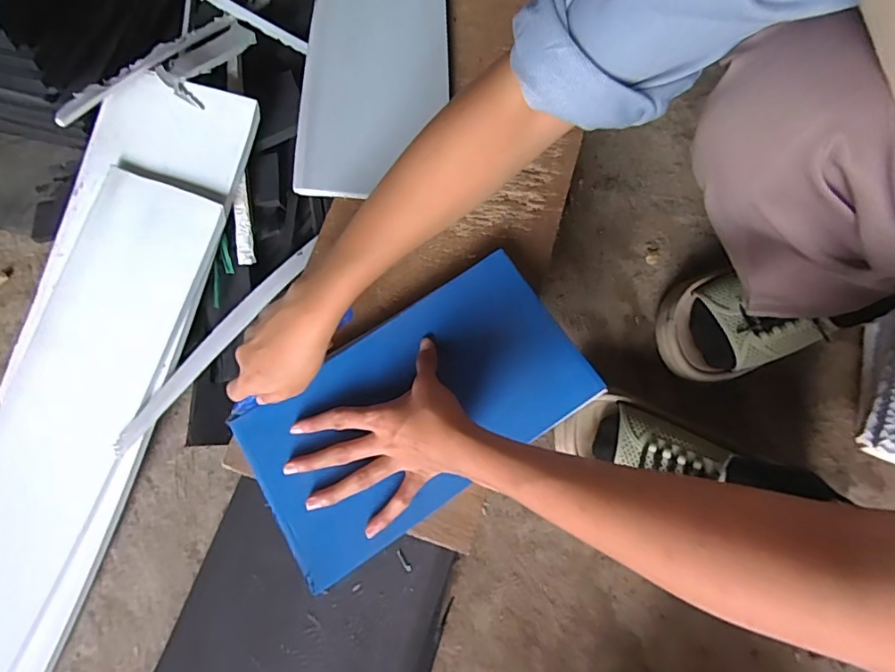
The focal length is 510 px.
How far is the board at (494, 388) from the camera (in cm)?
43.0
